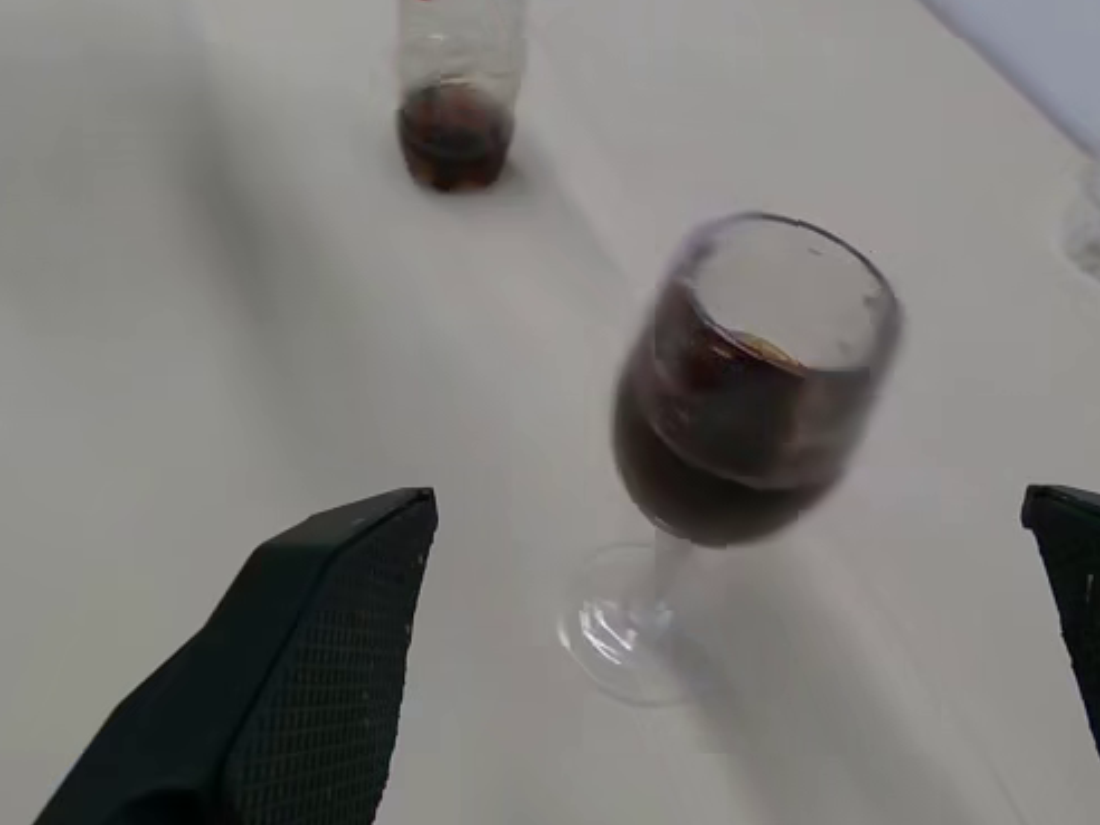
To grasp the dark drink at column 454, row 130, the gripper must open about 5.8 centimeters.
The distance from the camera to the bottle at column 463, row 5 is 41.5 centimeters.
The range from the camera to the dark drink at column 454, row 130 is 45.0 centimeters.
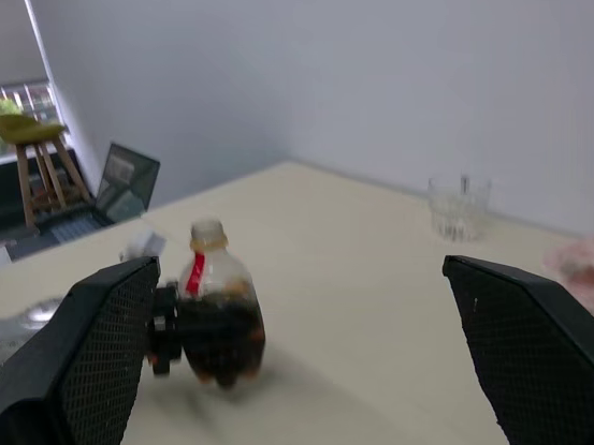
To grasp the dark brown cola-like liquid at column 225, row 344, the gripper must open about 6.6 centimeters.
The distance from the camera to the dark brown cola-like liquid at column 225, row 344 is 33.3 centimeters.
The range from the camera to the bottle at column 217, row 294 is 32.9 centimeters.
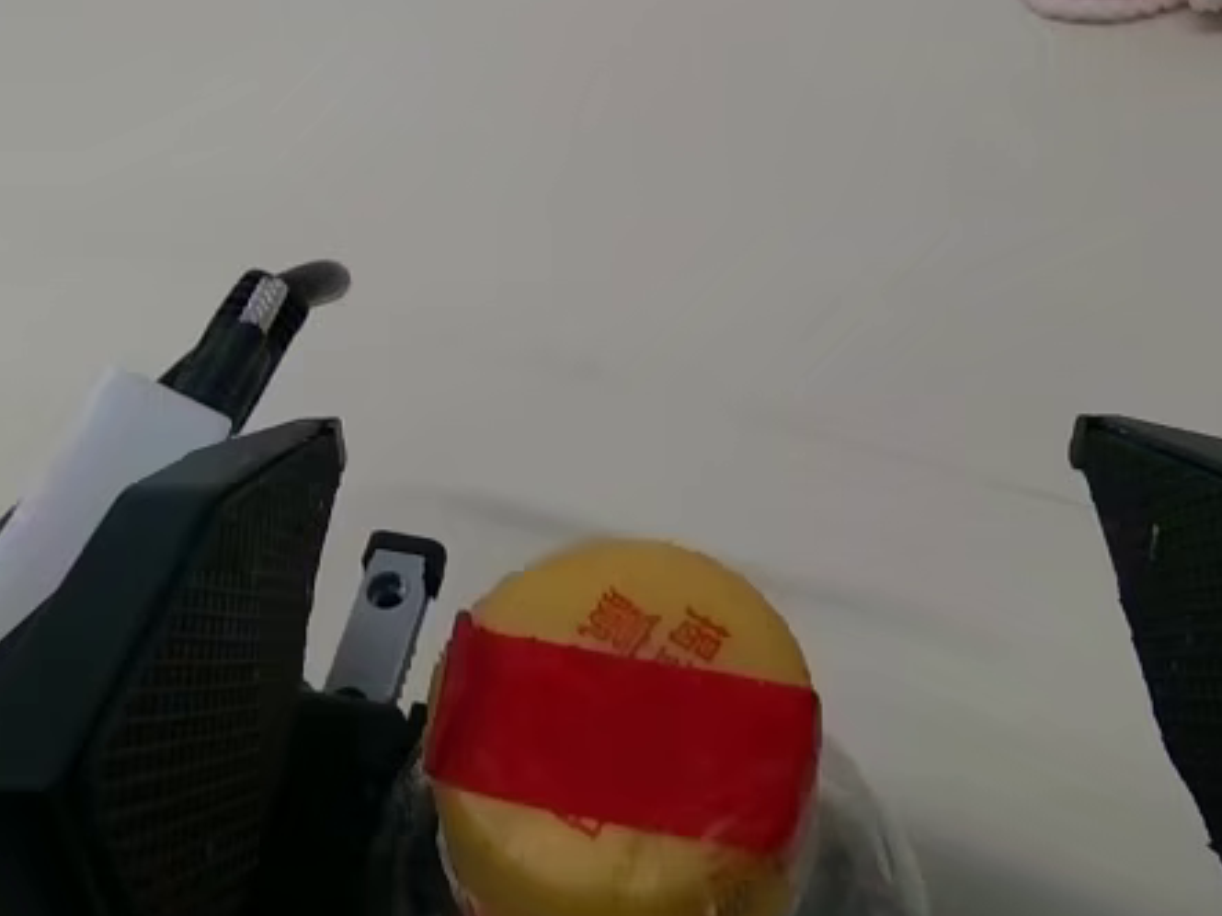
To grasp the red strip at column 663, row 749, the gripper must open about 1.3 centimeters.
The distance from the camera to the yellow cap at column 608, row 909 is 8.3 centimeters.
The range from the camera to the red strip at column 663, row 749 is 8.9 centimeters.
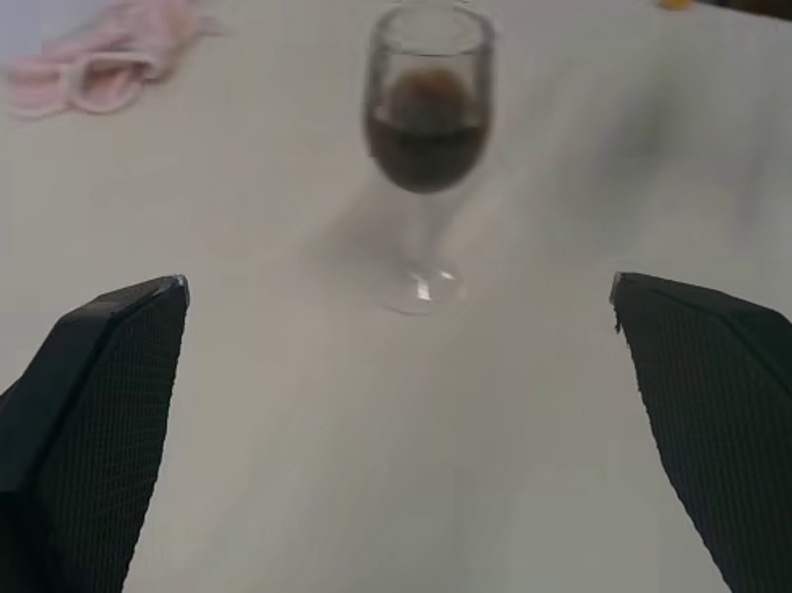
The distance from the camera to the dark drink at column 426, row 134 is 31.8 centimeters.
